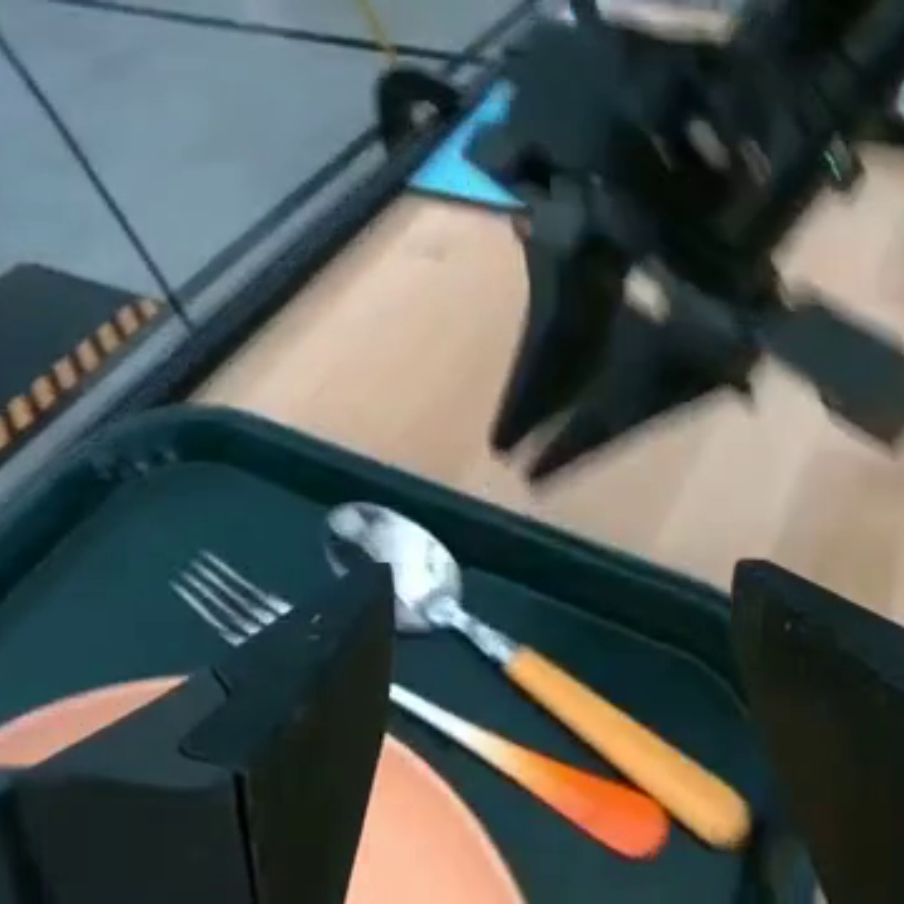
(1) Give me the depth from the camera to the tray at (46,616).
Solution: about 14.2 inches
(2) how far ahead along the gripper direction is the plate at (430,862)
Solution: about 4.3 inches
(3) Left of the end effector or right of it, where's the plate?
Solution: left
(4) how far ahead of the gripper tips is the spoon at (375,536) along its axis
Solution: about 9.1 inches
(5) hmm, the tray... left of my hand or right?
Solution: left
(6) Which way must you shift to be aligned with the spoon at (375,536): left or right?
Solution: left
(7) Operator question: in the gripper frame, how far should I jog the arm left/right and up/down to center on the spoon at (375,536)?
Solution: left 2.5 inches; down 3.9 inches
